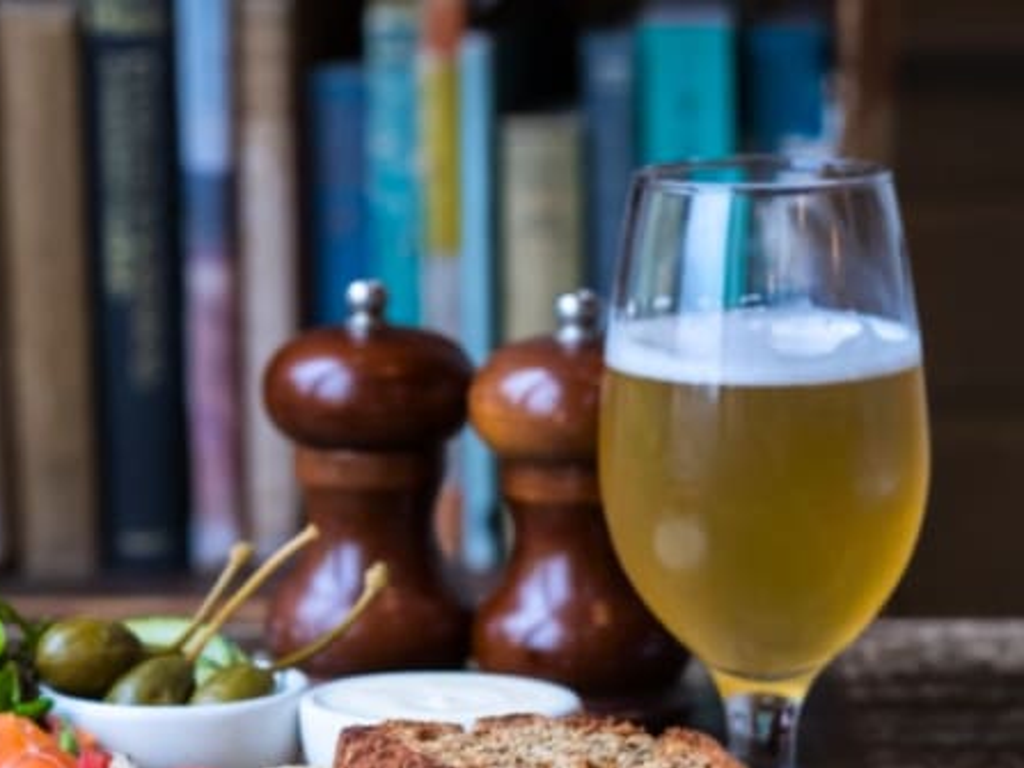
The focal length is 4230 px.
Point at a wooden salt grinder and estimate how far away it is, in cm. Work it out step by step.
Position in the image: (562, 530)
Edge pixels: (562, 296), (594, 709)
Apparent size = √((594 - 562)² + (709 - 296)²) = 414 px
True size ≈ 10.8 cm
Depth = focal length × true size / apparent size = 4230 × 10.8 / 414 = 110.3 cm
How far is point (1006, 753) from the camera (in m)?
1.134
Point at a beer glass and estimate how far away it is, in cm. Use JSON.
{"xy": [766, 445], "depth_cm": 99.6}
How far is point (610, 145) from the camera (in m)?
1.528
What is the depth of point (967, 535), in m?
1.647
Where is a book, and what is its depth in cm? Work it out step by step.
Position in the image: (479, 299)
Edge pixels: (475, 569), (479, 28)
Apparent size = √((479 - 475)² + (569 - 28)²) = 541 px
True size ≈ 19.7 cm
Depth = focal length × true size / apparent size = 4230 × 19.7 / 541 = 154.0 cm
